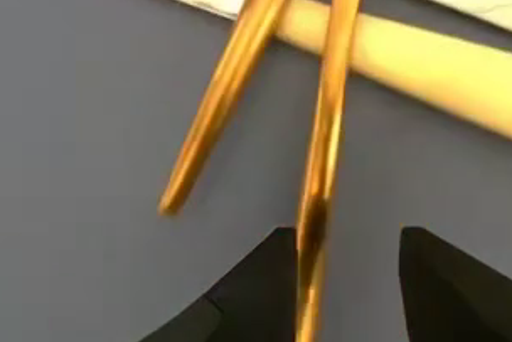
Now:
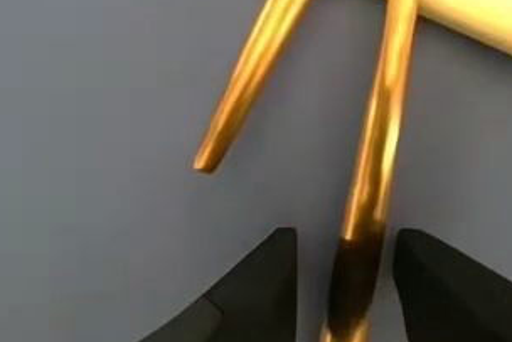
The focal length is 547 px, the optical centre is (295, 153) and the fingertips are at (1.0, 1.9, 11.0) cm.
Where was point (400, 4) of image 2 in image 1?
[333, 55]
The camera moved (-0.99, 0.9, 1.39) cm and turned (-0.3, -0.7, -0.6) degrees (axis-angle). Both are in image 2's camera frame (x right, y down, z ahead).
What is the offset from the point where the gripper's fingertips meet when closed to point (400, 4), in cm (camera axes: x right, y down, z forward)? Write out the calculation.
Match in image 1: (333, 55)
Lens distortion: small
Corrected for the turn = (333, 55) rotated by (0.3, 0.7, 0.6) degrees = (341, 52)
Parallax in x = 341 - 400 = -59 px
Pixels from centre = 341 - 295 = 46 px
Depth = (focal length × move right - pixels from centre × move ahead) / parallax = (547 × (-0.99) - 46 × 1.39) / (-59) = (-541.53 - 63.94) / (-59) = -605.47 / (-59) = 10.3 cm
Right of the camera = (x - centre x) × depth / focal length = (400 - 295) × 10.3 / 547 = 2.0 cm
Down from the camera = (y - centre y) × depth / focal length = (4 - 153) × 10.3 / 547 = -2.8 cm
Offset = (right, down, depth) - fingertips = (2.0, -2.8, 10.3) - (1.0, 1.9, 11.0) = (1.0, -4.7, -0.7) cm
Is that point where the fingertips would close? no
